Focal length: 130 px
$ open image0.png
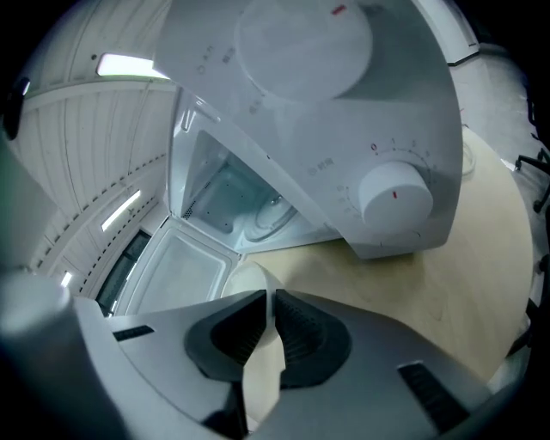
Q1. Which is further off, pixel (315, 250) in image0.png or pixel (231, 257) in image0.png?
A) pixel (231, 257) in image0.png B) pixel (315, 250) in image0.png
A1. A

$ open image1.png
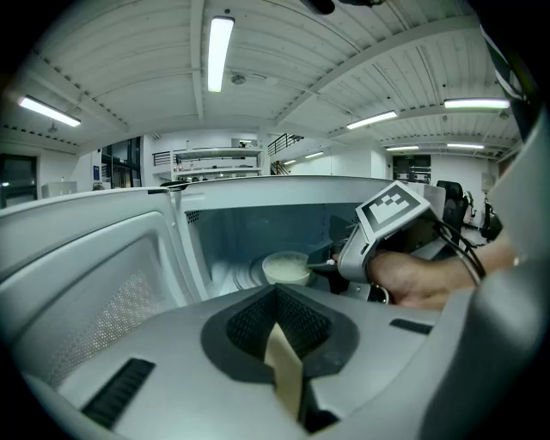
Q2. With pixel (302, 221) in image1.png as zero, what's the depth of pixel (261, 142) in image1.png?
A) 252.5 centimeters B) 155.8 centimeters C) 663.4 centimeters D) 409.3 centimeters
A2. A

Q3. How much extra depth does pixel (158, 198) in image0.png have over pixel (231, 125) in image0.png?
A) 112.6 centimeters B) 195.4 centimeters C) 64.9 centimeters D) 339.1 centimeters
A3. D

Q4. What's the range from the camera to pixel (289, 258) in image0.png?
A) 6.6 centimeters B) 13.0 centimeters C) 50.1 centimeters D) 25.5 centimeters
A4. D

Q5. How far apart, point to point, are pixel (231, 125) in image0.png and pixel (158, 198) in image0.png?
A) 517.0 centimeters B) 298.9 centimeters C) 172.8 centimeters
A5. A

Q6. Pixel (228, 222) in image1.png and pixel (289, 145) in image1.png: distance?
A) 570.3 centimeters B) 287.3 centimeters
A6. A

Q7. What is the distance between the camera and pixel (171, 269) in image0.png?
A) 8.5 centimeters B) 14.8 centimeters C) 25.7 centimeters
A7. C

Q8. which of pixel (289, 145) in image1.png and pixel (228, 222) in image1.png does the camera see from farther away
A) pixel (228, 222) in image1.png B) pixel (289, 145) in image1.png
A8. B

